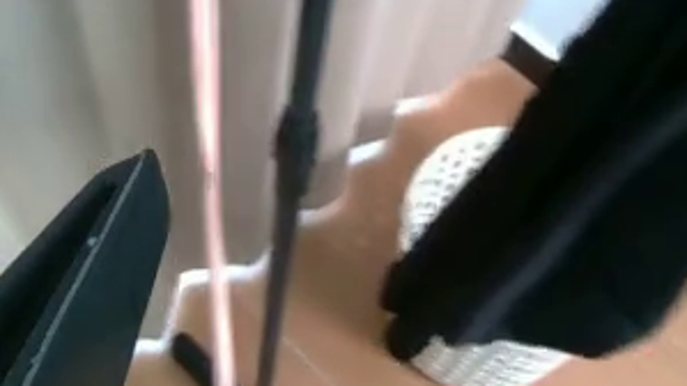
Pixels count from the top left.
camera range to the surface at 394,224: 59.0 inches
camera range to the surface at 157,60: 34.9 inches
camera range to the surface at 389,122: 60.5 inches
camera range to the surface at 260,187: 47.4 inches
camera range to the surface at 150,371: 50.6 inches
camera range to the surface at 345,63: 43.4 inches
